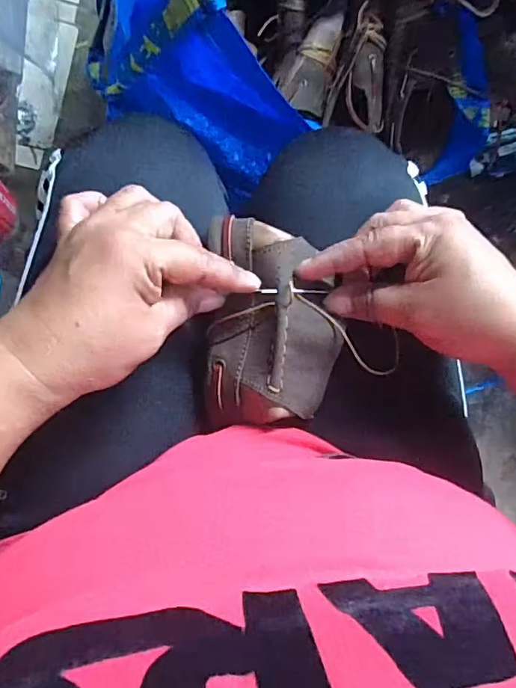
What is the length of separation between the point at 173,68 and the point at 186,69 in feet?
0.043

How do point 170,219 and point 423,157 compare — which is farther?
point 423,157

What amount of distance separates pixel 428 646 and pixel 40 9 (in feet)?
2.981

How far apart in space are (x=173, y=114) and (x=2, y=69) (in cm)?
17.7

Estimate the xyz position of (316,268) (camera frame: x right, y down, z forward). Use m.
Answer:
(0.034, -0.044, 0.298)

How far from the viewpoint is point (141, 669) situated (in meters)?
0.145

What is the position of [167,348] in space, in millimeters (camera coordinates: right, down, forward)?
(-57, 3, 326)

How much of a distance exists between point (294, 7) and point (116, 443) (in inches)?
22.50

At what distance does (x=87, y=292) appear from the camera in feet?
0.782

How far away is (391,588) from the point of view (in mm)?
179

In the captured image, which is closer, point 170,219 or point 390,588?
point 390,588

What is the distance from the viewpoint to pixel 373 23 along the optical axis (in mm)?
589

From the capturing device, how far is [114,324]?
9.51 inches

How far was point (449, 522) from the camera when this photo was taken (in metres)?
0.233

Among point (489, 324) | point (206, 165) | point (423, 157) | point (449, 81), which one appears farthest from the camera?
point (423, 157)

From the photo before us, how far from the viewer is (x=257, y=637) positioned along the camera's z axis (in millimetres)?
160

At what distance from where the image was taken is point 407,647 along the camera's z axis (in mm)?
148

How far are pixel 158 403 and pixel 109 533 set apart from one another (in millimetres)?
110

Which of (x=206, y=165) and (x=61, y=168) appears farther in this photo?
(x=206, y=165)

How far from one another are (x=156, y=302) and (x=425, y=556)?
167 millimetres

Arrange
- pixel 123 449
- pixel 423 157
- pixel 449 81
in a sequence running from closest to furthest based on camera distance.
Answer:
pixel 123 449 → pixel 449 81 → pixel 423 157

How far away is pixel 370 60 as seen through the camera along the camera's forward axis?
0.593 m

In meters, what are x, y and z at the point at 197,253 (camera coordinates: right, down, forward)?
(-0.031, -0.046, 0.264)
